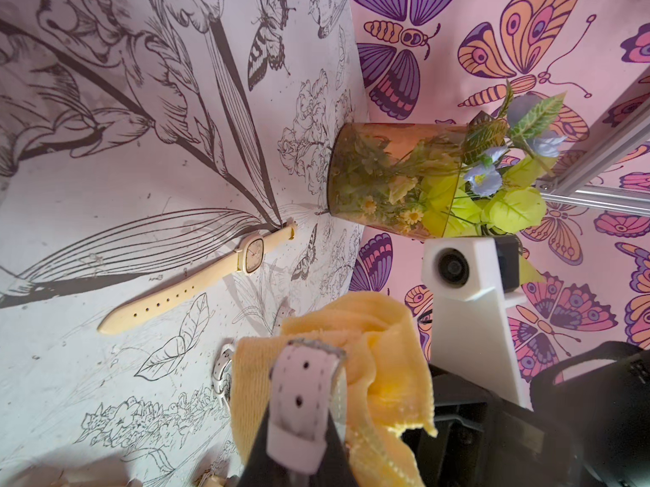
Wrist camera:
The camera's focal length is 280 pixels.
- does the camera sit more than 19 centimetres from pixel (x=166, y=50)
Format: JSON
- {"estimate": false}
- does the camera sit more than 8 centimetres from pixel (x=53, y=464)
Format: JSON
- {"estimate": true}
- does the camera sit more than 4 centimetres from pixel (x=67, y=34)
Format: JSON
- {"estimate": true}
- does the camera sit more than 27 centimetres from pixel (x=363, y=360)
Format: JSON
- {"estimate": false}
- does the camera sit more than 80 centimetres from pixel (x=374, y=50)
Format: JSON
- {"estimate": false}
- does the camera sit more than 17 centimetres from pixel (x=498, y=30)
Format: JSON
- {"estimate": true}
